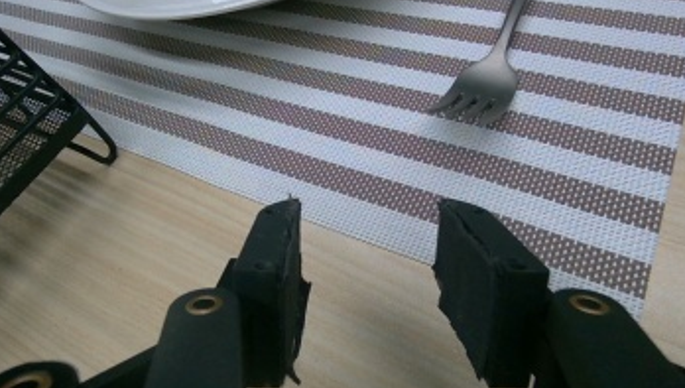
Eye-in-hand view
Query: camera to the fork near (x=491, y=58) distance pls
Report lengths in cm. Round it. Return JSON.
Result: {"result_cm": 18}
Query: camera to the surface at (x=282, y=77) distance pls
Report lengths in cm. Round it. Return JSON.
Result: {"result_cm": 20}
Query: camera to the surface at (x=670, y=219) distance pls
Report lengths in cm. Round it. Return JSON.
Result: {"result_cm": 13}
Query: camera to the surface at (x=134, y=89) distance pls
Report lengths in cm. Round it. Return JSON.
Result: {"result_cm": 21}
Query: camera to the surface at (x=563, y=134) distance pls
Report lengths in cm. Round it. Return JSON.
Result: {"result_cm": 15}
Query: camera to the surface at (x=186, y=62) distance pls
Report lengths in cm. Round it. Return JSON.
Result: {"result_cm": 22}
